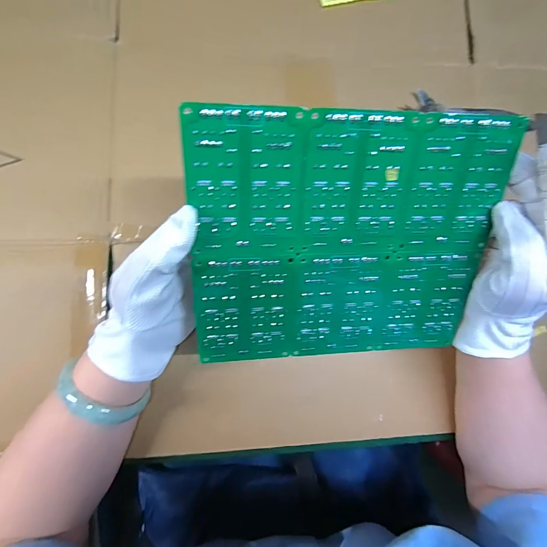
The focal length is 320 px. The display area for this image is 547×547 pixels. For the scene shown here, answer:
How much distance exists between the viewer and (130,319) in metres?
0.209

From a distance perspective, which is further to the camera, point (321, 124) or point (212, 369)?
point (212, 369)

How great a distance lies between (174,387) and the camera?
0.306m

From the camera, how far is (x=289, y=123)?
18.0cm

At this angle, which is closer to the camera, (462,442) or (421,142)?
(421,142)

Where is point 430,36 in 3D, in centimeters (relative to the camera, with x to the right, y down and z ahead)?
(18.6, -28.1, 37.5)

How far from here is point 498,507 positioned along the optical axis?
0.293m

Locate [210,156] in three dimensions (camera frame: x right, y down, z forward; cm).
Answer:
(-3.6, -6.7, 18.2)

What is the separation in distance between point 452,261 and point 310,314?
0.365 ft

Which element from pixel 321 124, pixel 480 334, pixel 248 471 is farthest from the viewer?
pixel 248 471

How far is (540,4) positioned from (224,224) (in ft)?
1.602

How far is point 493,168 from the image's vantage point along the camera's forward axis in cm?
20.7

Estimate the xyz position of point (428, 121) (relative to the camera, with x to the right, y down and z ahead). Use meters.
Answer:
(0.092, -0.091, 0.189)

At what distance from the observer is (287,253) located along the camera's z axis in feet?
0.707

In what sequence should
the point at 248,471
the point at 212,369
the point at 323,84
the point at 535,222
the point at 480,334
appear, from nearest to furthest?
the point at 535,222, the point at 480,334, the point at 212,369, the point at 323,84, the point at 248,471

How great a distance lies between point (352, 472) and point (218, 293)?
0.335m

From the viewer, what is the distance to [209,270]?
212 mm

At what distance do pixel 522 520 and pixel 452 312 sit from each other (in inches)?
7.26

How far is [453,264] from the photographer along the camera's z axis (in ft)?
0.774

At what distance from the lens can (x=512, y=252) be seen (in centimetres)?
20.4

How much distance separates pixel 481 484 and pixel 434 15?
51.9cm

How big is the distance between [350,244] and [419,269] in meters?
0.059

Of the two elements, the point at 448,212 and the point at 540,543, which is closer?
the point at 448,212
